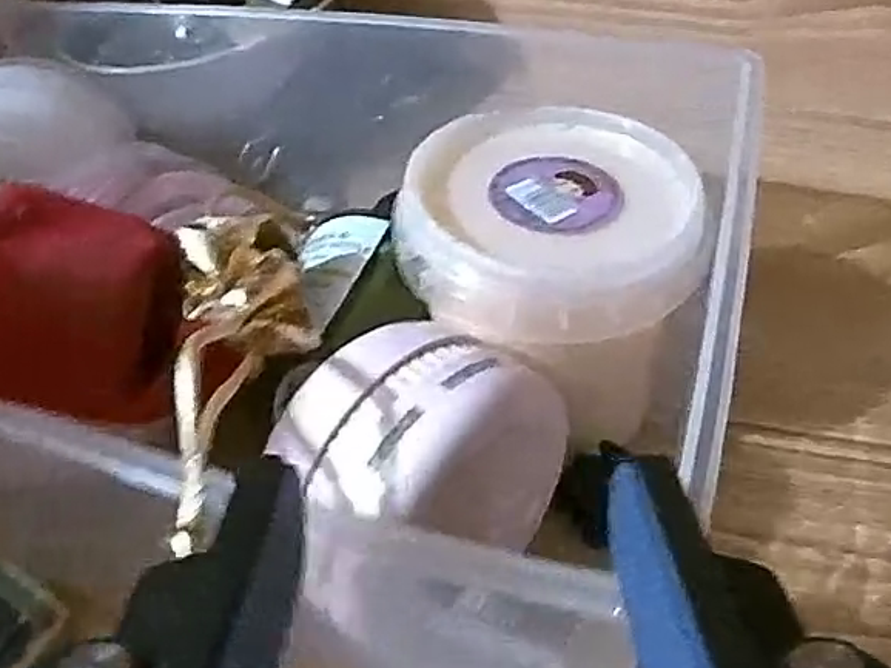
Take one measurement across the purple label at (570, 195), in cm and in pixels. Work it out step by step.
Real span ≈ 2.9 cm
Edge pixels: (487, 195), (623, 195)
Span in pixels = 623 − 487 = 136 px
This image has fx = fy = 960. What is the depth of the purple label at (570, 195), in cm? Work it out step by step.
Depth = focal length × real span ÷ span in pixels = 960 × 2.9 ÷ 136 = 20.5 cm
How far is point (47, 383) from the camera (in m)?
0.156
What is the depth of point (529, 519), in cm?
18.2
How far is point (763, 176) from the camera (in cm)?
31.9
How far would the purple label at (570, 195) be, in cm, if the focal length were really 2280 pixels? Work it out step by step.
Depth = focal length × real span ÷ span in pixels = 2280 × 2.9 ÷ 136 = 48.6 cm
